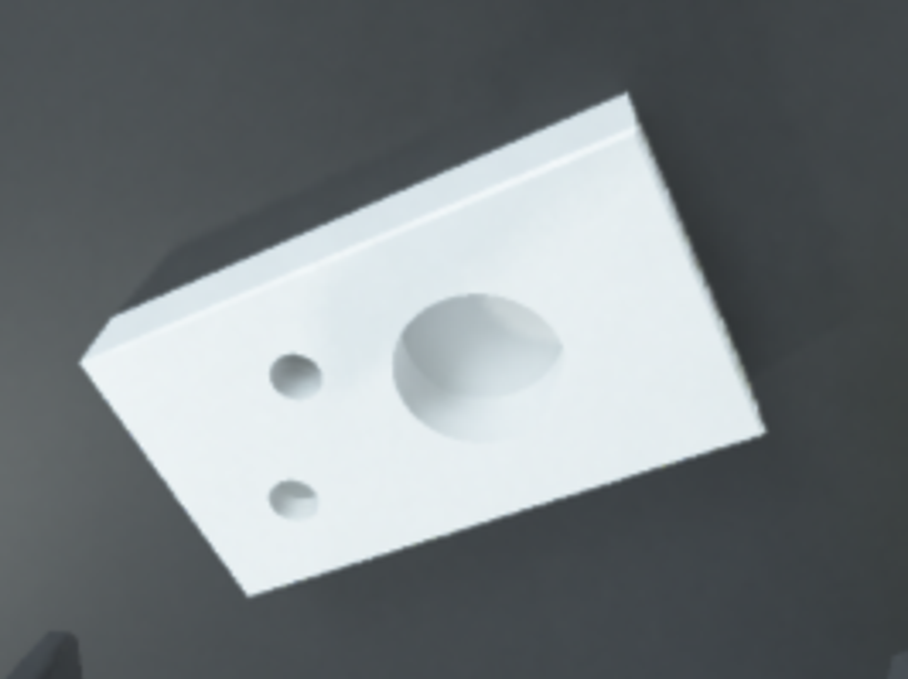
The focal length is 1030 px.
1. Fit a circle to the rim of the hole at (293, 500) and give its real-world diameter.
approximately 0.7 cm
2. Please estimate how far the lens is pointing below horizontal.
approximately 59 degrees
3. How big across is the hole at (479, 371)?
approximately 2.0 cm
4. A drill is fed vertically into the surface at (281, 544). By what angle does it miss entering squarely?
approximately 0 degrees
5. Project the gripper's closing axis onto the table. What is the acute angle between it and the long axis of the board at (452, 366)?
approximately 27 degrees
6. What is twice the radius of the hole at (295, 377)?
approximately 0.6 cm
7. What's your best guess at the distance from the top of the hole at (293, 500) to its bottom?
approximately 0.4 cm
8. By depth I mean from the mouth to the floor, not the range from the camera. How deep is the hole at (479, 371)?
approximately 1.0 cm
